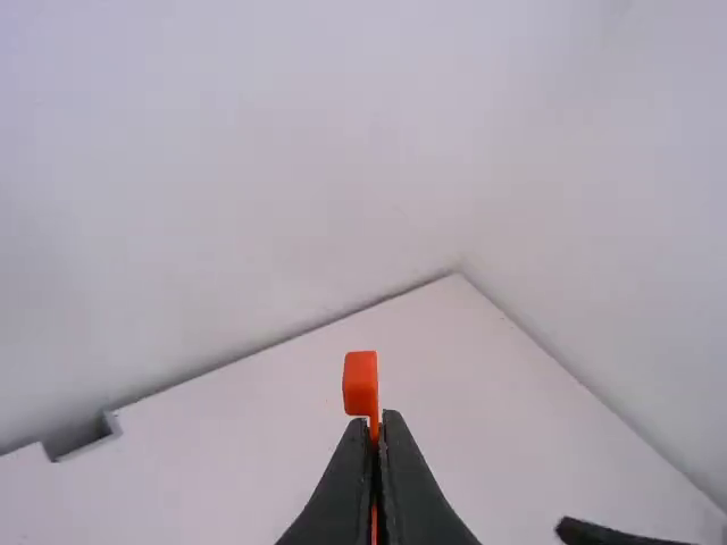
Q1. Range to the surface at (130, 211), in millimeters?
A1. 358 millimeters.

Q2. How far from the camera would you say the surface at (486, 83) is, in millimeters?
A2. 611 millimeters.

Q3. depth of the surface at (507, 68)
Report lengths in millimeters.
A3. 623 millimeters.

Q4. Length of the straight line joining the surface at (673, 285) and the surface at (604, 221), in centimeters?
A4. 16.0 centimeters.

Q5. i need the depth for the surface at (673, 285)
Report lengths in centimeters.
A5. 77.4 centimeters.

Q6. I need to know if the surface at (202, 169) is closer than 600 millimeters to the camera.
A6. Yes.

